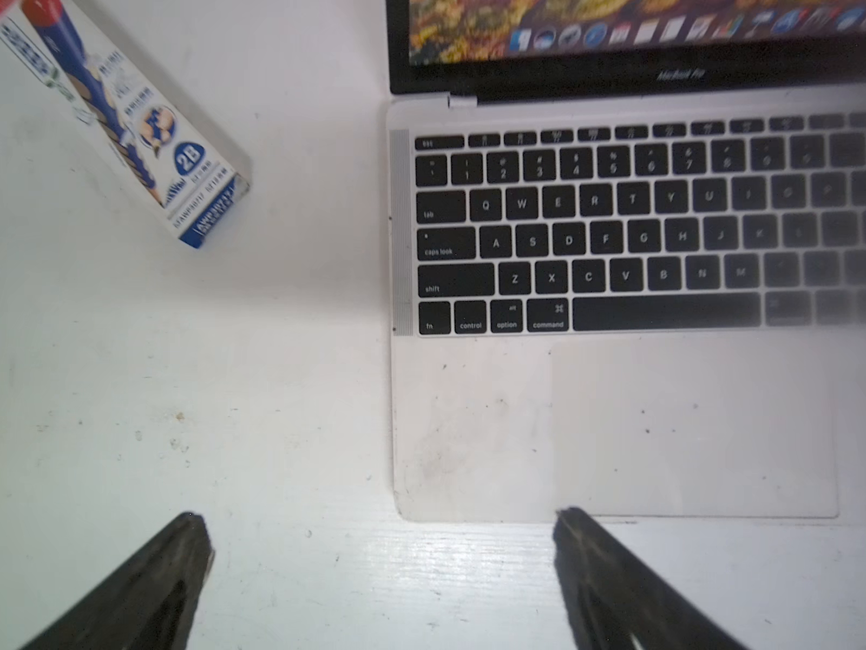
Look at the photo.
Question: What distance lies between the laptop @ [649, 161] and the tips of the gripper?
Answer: 21.4 centimeters.

